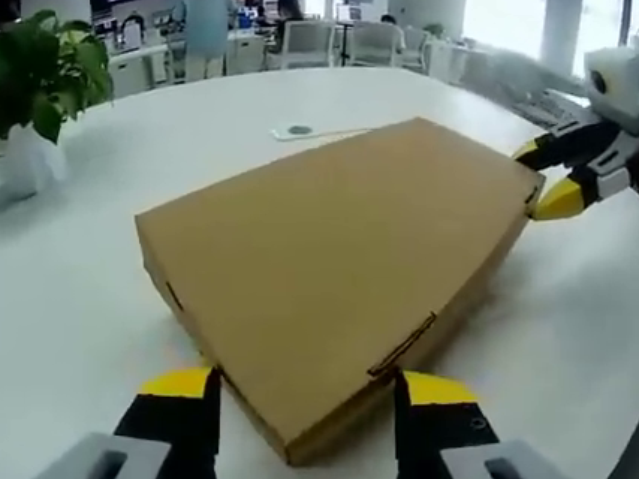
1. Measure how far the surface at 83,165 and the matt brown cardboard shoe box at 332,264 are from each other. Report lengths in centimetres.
about 52.5 cm
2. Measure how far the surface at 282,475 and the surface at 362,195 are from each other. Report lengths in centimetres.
about 17.1 cm
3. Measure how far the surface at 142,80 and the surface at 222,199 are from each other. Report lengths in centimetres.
about 304.8 cm
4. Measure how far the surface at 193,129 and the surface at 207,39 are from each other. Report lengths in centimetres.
about 228.3 cm
